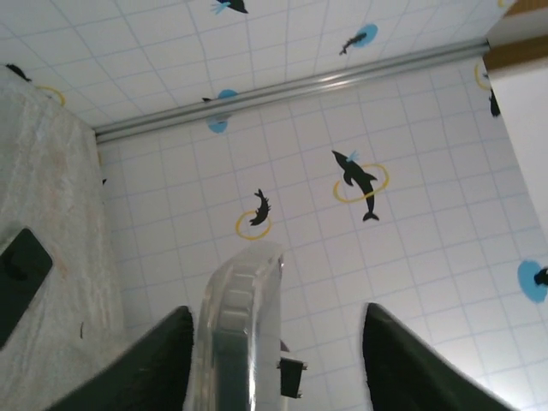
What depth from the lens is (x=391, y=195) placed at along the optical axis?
2.564 ft

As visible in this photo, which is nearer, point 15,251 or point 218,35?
point 15,251

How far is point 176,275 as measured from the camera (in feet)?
2.470

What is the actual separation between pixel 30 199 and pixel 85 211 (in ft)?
0.469

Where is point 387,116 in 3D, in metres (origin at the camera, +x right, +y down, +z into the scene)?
(0.276, -0.218, 0.808)

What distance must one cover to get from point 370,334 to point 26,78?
2.281 ft

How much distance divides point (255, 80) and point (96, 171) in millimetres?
394

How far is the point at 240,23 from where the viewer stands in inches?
22.21

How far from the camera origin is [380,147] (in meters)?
0.797

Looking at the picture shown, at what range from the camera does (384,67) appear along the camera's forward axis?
799 millimetres

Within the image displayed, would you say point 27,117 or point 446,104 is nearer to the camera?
point 27,117

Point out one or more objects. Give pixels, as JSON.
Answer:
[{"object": "case", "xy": [241, 335]}]

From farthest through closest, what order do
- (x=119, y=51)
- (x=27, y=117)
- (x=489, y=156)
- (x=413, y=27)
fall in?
(x=489, y=156), (x=413, y=27), (x=119, y=51), (x=27, y=117)

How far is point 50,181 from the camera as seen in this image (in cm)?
53.4

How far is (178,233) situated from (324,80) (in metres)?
0.496

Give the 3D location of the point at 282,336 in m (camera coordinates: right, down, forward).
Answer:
(0.022, 0.284, 0.735)

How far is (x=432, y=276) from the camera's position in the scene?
2.478 feet

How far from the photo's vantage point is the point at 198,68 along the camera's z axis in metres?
0.656
